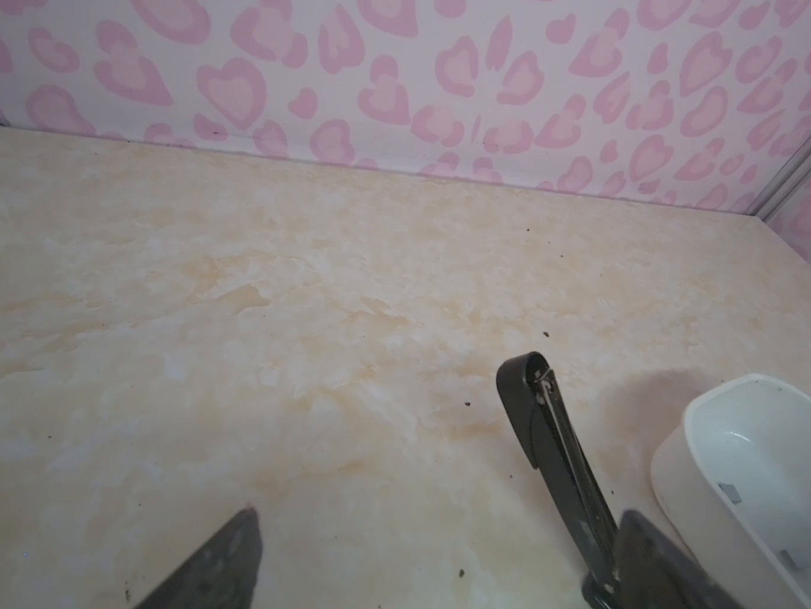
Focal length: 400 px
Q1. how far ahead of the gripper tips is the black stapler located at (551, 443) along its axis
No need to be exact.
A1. 108 mm.

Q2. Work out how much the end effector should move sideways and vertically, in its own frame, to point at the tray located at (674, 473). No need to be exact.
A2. 176 mm right, 142 mm down.

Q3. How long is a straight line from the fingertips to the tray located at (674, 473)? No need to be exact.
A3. 267 mm.

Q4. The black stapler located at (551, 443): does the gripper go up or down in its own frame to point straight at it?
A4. Down.

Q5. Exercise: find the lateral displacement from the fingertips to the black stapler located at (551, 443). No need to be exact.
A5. 70 mm right.

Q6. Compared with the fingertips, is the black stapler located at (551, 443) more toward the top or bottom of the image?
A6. Top.

